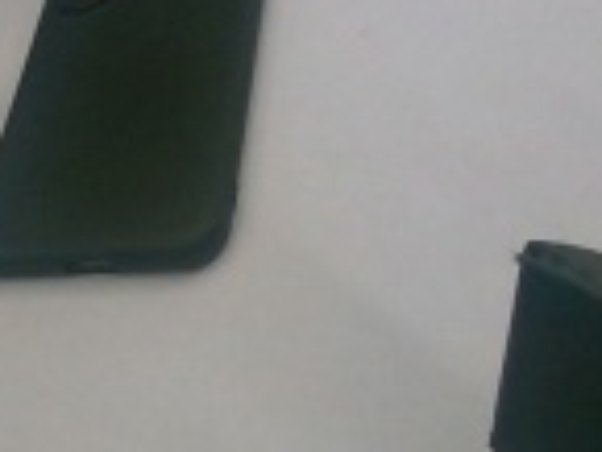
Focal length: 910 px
Operator: I'd like the distance from the camera to pixel (143,213). Measure in cm. No need to be exact. Reply in plain English.
Robot: 25 centimeters or so.
Operator: I'd like the distance from the camera to pixel (238,18). Measure in cm. No need to be exact. Reply in plain English.
Robot: 29 centimeters or so.
Operator: I'd like the distance from the camera to pixel (101,346). Measure in cm. No need to be exact. Reply in plain English.
Robot: 23 centimeters or so.
Operator: I'd like the distance from the camera to pixel (384,342). Measure in cm. No need to be exact. Reply in plain English.
Robot: 22 centimeters or so.
Operator: I'd like the distance from the camera to pixel (467,51). Measure in cm. No need to be exact. Reply in plain English.
Robot: 27 centimeters or so.
Operator: I'd like the distance from the camera to pixel (317,76). Measure in cm. No need to be exact. Reply in plain English.
Robot: 28 centimeters or so.
Operator: Measure the straight-line distance from pixel (238,18) to pixel (467,51). Measure in cm. No need to be exact. Reply in plain English.
Robot: They're about 7 centimeters apart.
Operator: Could you estimate how far pixel (130,126) is from the camera (cm)? No need to be exact. Reply in plain English.
Robot: Looks like 27 centimeters.
